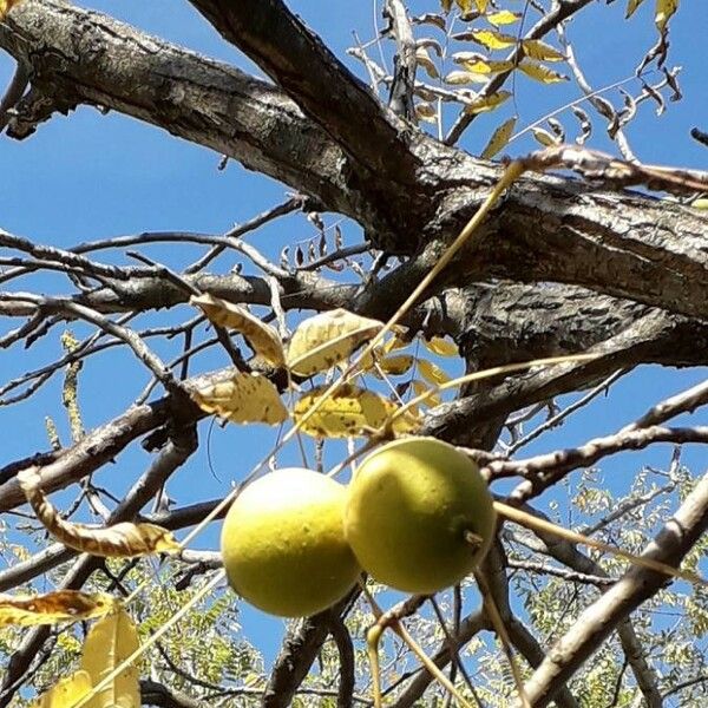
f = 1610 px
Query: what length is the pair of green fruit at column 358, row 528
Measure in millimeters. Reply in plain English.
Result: Approximately 96mm.
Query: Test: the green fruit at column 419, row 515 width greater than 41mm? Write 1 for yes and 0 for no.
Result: 1
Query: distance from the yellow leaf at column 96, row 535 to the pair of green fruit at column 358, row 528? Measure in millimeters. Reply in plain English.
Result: approx 116mm
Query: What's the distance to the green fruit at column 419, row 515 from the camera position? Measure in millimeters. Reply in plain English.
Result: I'd say 549mm.
